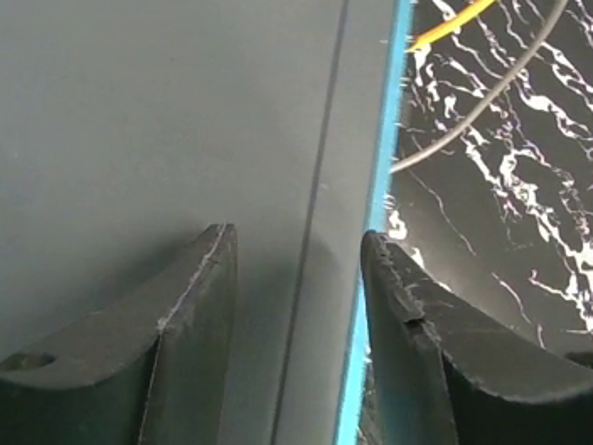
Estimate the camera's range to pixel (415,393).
8.4 centimeters

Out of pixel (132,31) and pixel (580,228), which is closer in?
pixel (132,31)

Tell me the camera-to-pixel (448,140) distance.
56.3 centimeters

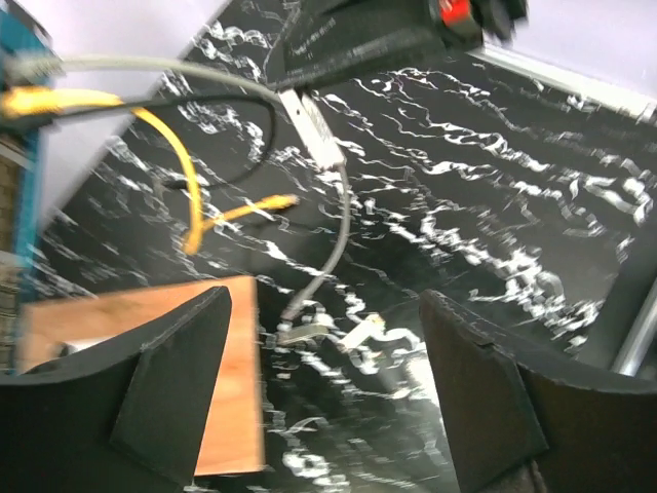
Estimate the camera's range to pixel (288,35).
16.7 centimeters

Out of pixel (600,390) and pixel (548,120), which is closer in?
pixel (600,390)

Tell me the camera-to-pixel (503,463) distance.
8.2 centimeters

